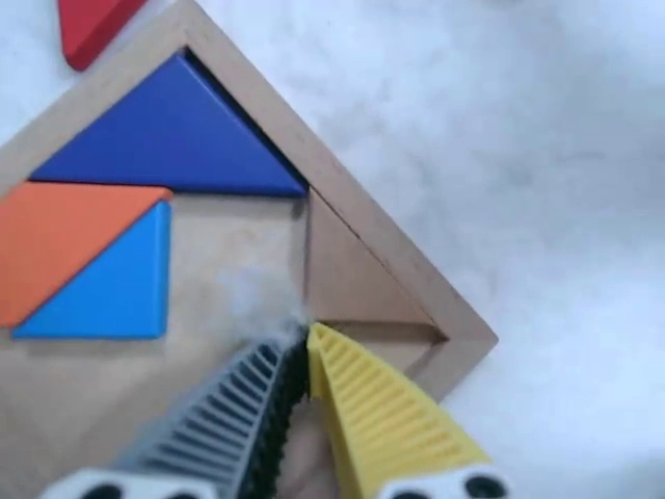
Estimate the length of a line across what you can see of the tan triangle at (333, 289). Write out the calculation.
Real size ≈ 2.2 cm
Edge pixels: (310, 311), (373, 254)
Size in the image = √((373 - 310)² + (311 - 254)²) = 85 px
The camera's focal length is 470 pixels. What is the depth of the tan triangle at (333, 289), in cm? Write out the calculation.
Distance from the camera = focal length · real size / size in the image = 470 · 2.2 / 85 = 12.2 cm
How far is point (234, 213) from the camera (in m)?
0.128
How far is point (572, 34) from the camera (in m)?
0.139
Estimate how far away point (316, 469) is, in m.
0.123
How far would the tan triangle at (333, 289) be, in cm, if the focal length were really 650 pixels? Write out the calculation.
Distance from the camera = focal length · real size / size in the image = 650 · 2.2 / 85 = 16.8 cm
